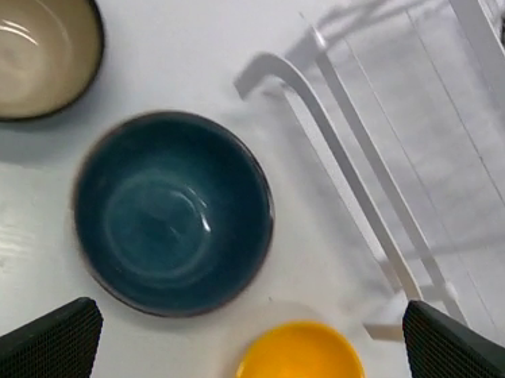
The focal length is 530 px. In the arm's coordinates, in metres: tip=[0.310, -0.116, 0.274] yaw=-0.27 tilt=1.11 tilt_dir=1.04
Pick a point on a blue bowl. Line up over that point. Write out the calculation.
Blue bowl: pixel (172, 205)
Where the gripper would land: (96, 323)
Gap right in the image ≈ 0.050 m
Gap up in the image ≈ 0.092 m
Image right, in the arm's axes = (cos(yaw), sin(yaw)) = (cos(-0.27), sin(-0.27)) = (0.964, -0.267)
Image up, in the arm's axes = (-sin(yaw), cos(yaw)) = (0.267, 0.964)
Move = gap right × image right + gap up × image up = 0.050 × (0.964, -0.267) + 0.092 × (0.267, 0.964) = (0.073, 0.075) m
Goal = tip + move = (0.310, -0.116) + (0.073, 0.075) = (0.383, -0.041) m
Length of the move = √(0.073² + 0.075²) = 0.105 m
Lined up before the move (within 0.02 m)? 0.105 ≥ 0.02, so no
